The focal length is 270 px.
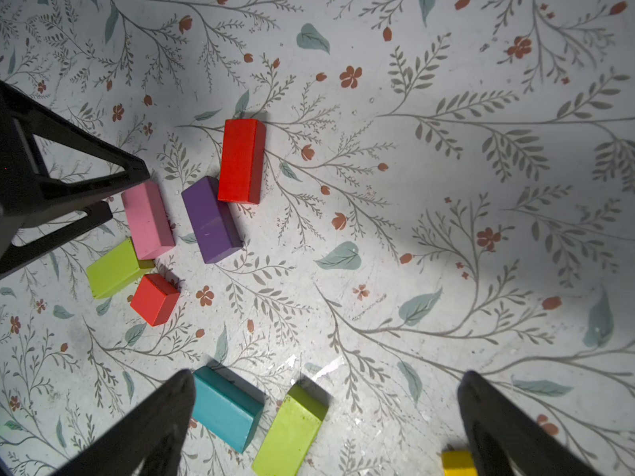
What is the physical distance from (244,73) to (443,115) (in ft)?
0.54

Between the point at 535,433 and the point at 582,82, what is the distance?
0.617 feet

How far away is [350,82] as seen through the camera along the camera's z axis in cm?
19.7

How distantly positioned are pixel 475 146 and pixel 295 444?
22.0 centimetres

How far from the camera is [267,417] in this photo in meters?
0.21

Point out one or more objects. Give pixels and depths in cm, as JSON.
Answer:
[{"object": "lime brick", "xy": [289, 428], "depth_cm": 18.6}, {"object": "little red cube", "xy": [154, 298], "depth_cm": 22.9}, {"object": "teal brick", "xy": [224, 407], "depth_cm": 20.3}]

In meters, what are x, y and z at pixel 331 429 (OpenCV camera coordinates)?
(0.011, 0.126, 0.192)

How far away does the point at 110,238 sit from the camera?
270 millimetres

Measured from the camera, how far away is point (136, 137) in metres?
0.26

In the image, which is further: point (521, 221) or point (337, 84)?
point (337, 84)

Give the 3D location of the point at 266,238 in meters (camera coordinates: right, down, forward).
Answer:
(-0.040, 0.000, 0.215)

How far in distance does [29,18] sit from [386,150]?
1.483ft

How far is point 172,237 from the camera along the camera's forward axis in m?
0.24

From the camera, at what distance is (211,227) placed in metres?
0.21

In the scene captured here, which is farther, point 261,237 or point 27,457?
point 27,457

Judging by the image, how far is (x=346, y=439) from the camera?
0.19 metres

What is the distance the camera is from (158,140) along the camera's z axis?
0.835ft

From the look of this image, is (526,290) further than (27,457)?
No
